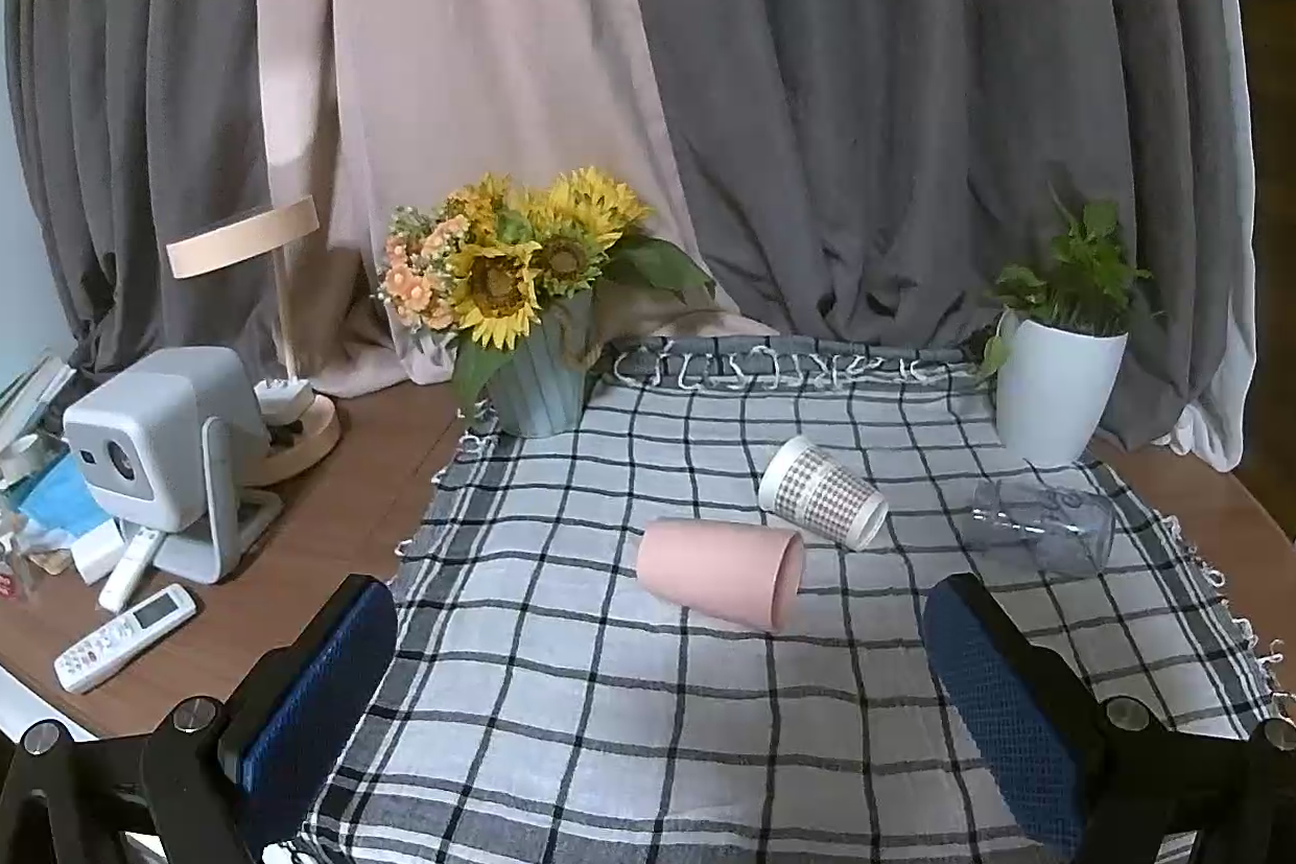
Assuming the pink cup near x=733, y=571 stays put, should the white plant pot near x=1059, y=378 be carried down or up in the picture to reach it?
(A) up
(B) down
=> B
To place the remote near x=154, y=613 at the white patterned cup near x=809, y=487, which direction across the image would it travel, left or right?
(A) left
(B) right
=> B
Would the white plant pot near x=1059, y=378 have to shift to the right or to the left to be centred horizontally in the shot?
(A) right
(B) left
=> B
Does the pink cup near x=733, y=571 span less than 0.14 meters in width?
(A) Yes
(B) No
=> A
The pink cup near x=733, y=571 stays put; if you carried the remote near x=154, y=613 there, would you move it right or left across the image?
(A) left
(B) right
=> B
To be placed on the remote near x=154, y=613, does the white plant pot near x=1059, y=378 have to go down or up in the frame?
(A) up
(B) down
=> B
